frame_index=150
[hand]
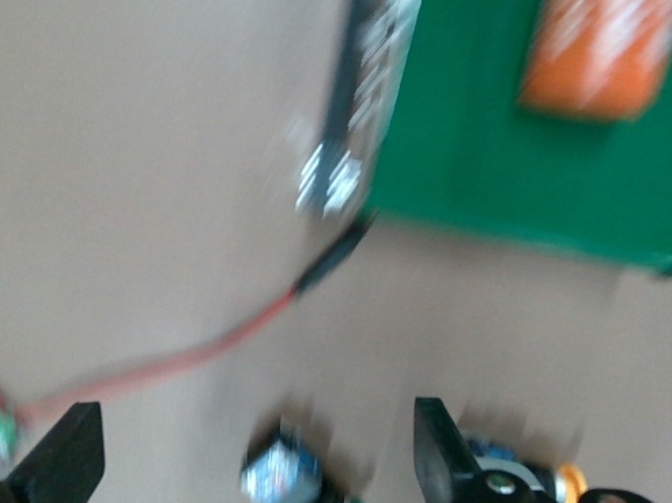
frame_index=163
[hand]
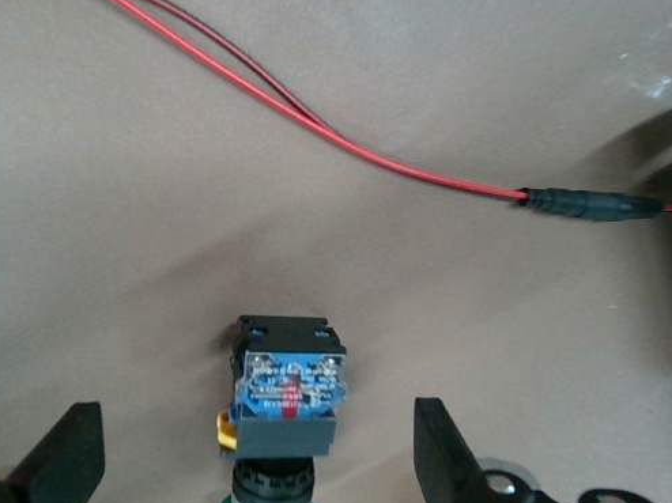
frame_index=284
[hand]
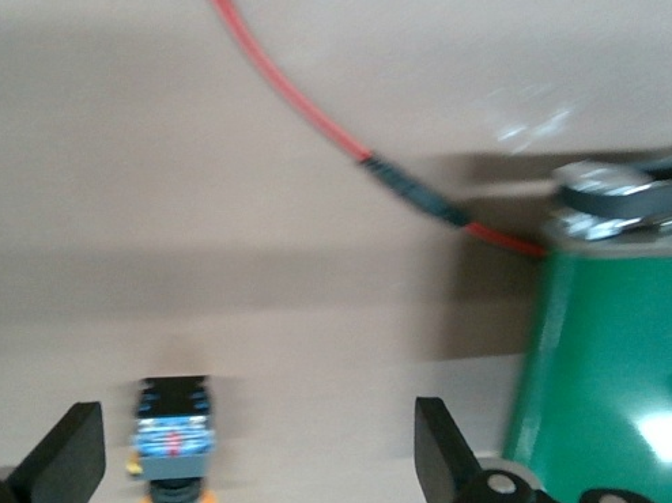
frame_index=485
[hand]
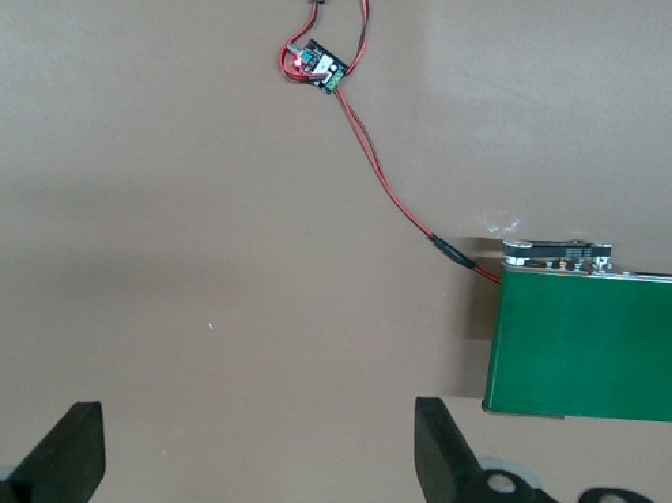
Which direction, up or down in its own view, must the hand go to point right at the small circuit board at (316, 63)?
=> Up
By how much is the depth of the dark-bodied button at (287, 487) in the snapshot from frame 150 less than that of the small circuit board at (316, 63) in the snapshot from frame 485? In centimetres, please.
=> 24 cm
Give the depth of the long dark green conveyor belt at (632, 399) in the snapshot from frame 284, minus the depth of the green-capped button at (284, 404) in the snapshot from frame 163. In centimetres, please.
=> 5 cm
